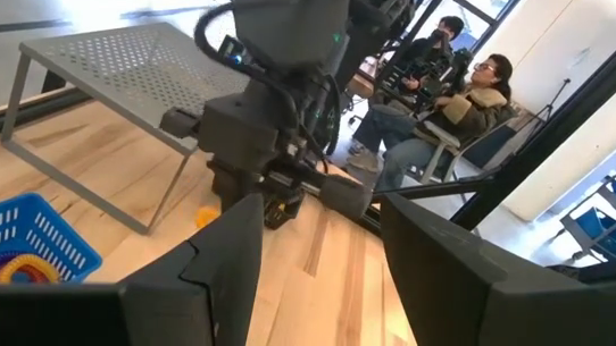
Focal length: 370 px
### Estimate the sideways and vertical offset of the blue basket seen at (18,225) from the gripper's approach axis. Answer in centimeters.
29.9cm left, 15.5cm down

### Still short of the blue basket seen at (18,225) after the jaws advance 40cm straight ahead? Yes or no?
no

